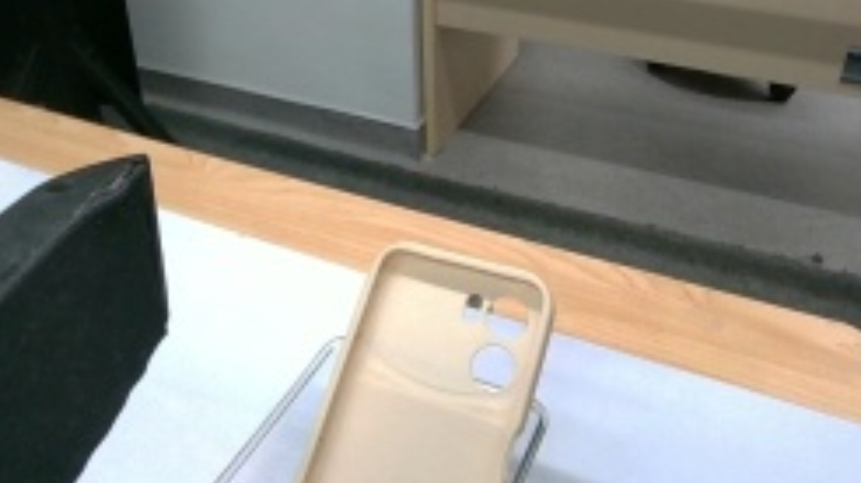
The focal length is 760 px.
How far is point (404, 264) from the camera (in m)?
0.332
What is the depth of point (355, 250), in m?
0.527
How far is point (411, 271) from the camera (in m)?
0.330
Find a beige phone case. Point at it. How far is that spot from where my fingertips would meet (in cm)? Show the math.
Where the fingertips would meet: at (513, 176), depth ≈ 11.2 cm
Beige phone case: at (453, 323), depth ≈ 31.9 cm
Ahead = object depth − fingertip depth = 31.9 − 11.2 = 20.7 cm
Right of the fingertips ≈ -0.9 cm
Down from the fingertips ≈ 7.4 cm
Total distance = √(ahead² + right² + down²) = √(20.7² + (-0.9)² + 7.4²) = 22.0 cm
